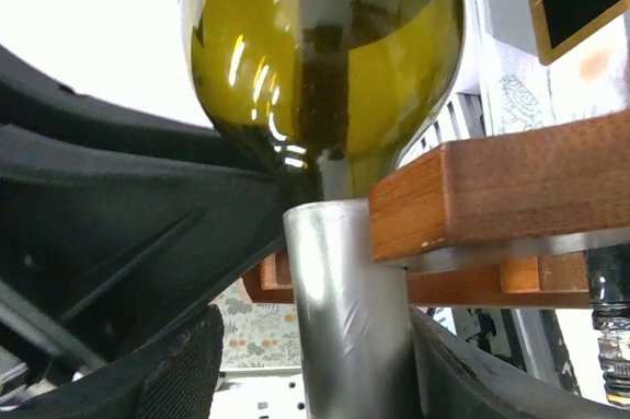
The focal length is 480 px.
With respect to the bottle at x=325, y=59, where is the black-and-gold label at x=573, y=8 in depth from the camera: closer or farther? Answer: farther
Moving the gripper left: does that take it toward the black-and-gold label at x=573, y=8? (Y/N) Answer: N.
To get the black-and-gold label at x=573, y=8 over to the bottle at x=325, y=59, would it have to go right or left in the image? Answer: left
